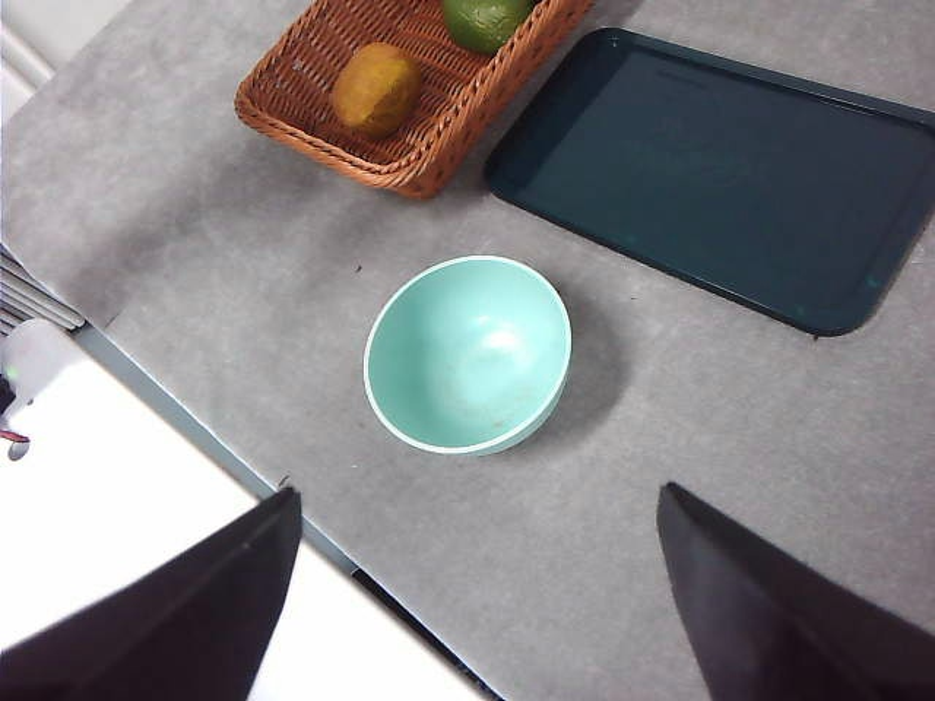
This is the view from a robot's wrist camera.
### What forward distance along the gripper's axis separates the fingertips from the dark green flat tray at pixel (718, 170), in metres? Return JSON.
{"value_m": 0.335}

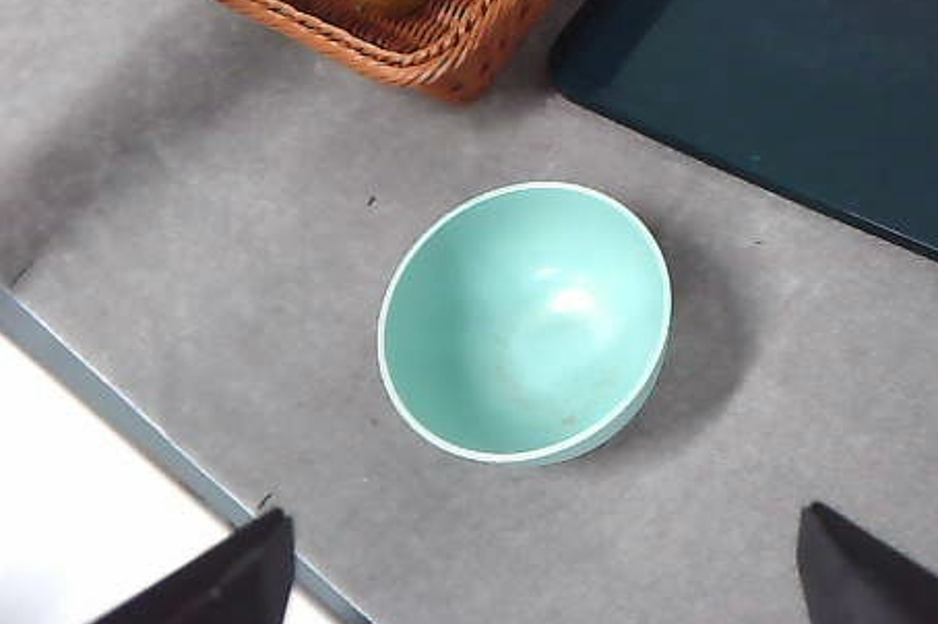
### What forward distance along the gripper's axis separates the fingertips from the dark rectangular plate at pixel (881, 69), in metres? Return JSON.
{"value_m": 0.332}

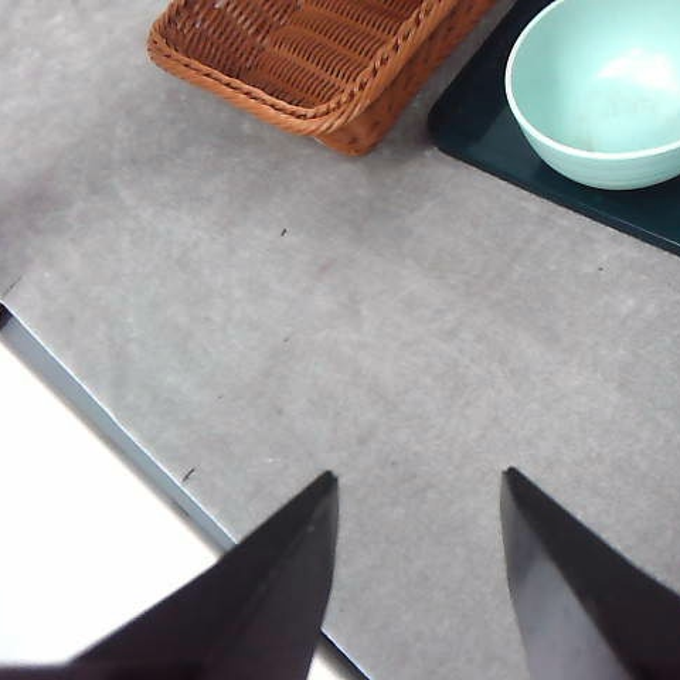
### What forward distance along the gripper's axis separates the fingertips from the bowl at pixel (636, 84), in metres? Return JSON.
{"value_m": 0.289}

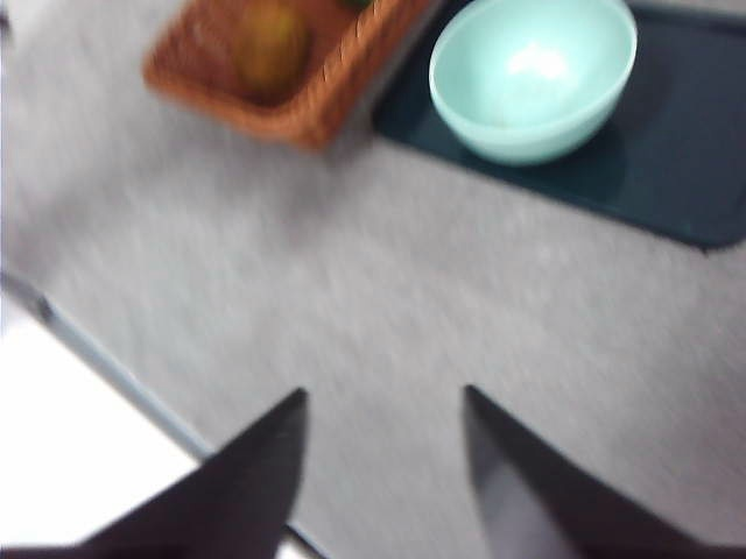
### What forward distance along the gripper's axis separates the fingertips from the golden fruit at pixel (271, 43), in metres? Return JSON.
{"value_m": 0.346}

